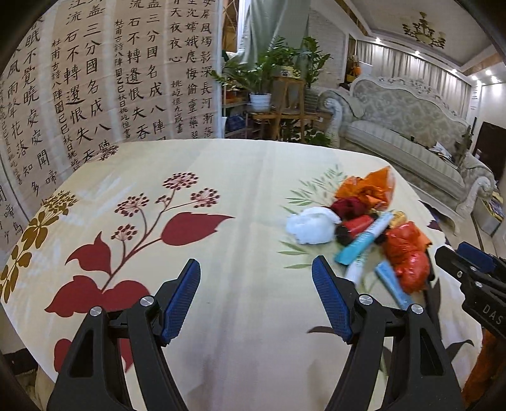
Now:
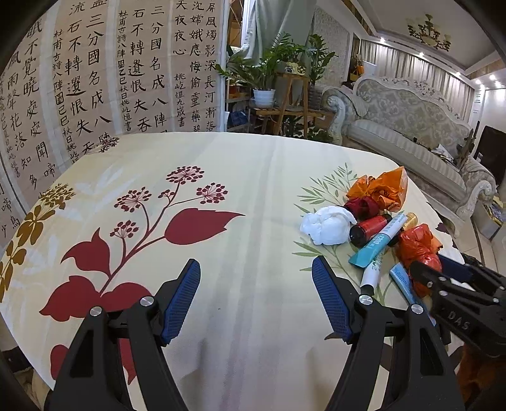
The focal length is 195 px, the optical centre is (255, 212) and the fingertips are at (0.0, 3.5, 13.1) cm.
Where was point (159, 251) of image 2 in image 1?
[156, 252]
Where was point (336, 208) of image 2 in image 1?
[319, 209]
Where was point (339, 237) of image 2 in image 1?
[323, 236]
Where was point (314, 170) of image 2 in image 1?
[303, 173]
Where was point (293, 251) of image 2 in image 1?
[279, 250]
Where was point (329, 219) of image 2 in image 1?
[312, 220]
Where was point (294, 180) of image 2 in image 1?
[283, 184]
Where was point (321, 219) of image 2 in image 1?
[305, 220]
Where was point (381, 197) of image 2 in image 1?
[367, 197]
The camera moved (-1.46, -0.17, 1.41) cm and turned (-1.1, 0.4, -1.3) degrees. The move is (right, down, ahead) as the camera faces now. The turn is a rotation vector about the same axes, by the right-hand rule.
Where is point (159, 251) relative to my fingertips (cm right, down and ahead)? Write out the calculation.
In image 1: (156, 252)
Lens distortion: too large to triangulate
Depth ≈ 17.0 cm
Right of the camera ≈ -9.3 cm
Down from the camera ≈ 3.8 cm
Offset = (right, down, depth) − fingertips = (-9.3, 3.8, 17.0) − (0.0, 3.5, 13.1) = (-9.3, 0.3, 3.9) cm
Would the fingertips close on that exact spot? no
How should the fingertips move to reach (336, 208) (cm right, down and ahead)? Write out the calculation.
In image 1: (319, 209)
Lens distortion: too large to triangulate
Depth ≈ 17.7 cm
Right of the camera ≈ 7.8 cm
Down from the camera ≈ -0.4 cm
Offset = (right, down, depth) − fingertips = (7.8, -0.4, 17.7) − (0.0, 3.5, 13.1) = (7.8, -3.9, 4.6) cm
Would the fingertips close on that exact spot? no
